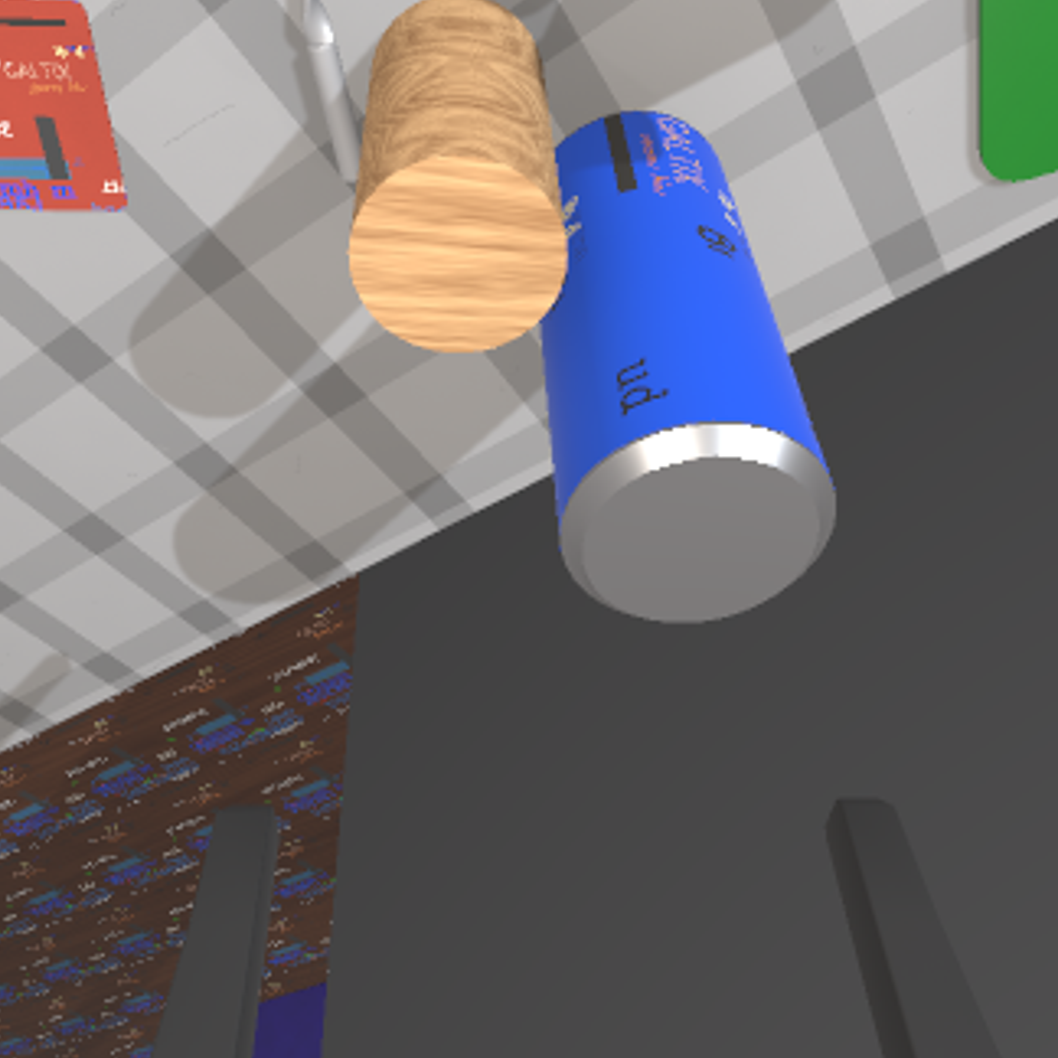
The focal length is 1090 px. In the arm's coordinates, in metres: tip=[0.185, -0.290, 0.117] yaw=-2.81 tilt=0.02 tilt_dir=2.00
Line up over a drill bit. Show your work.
Drill bit: pixel (315, 11)
Spot straight below the gripper: (514, 257)
Gap right in the picture ≈ -0.044 m
Gap up in the picture ≈ 0.018 m
Picture right, in the arm's axes = (cos(yaw), sin(yaw)) = (cos(-2.81), sin(-2.81)) = (-0.946, -0.326)
Picture up, in the arm's axes = (-sin(yaw), cos(yaw)) = (0.326, -0.946)
Move = gap right × picture right + gap up × picture up = -0.044 × (-0.946, -0.326) + 0.018 × (0.326, -0.946) = (0.047, -0.003) m
Target = tip + move = (0.185, -0.290) + (0.047, -0.003) = (0.232, -0.293) m
Length of the move = √(0.047² + (-0.003)²) = 0.047 m
Already lined up (within 0.02 m)? 0.047 ≥ 0.02, so no
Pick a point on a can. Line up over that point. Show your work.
Can: pixel (671, 386)
Spot straight below the gripper: (514, 257)
Gap right in the picture ≈ 0.027 m
Gap up in the picture ≈ -0.006 m
Picture right, in the arm's axes = (cos(yaw), sin(yaw)) = (cos(-2.81), sin(-2.81)) = (-0.946, -0.326)
Picture up, in the arm's axes = (-sin(yaw), cos(yaw)) = (0.326, -0.946)
Move = gap right × picture right + gap up × picture up = 0.027 × (-0.946, -0.326) + (-0.006) × (0.326, -0.946) = (-0.027, -0.003) m
Target = tip + move = (0.185, -0.290) + (-0.027, -0.003) = (0.158, -0.293) m
Length of the move = √((-0.027)² + (-0.003)²) = 0.027 m
Already lined up (within 0.02 m)? 0.027 ≥ 0.02, so no
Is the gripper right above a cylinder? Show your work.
Cylinder: pixel (458, 181)
Spot straight below the gripper: (514, 257)
Gap right in the picture ≈ -0.012 m
Gap up in the picture ≈ 0.016 m
Picture right, in the arm's axes = (cos(yaw), sin(yaw)) = (cos(-2.81), sin(-2.81)) = (-0.946, -0.326)
Picture up, in the arm's axes = (-sin(yaw), cos(yaw)) = (0.326, -0.946)
Move = gap right × picture right + gap up × picture up = -0.012 × (-0.946, -0.326) + 0.016 × (0.326, -0.946) = (0.017, -0.011) m
Target = tip + move = (0.185, -0.290) + (0.017, -0.011) = (0.202, -0.301) m
Length of the move = √(0.017² + (-0.011)²) = 0.02025 m
Lined up (within 0.02 m)? 0.02025 ≥ 0.02, so no
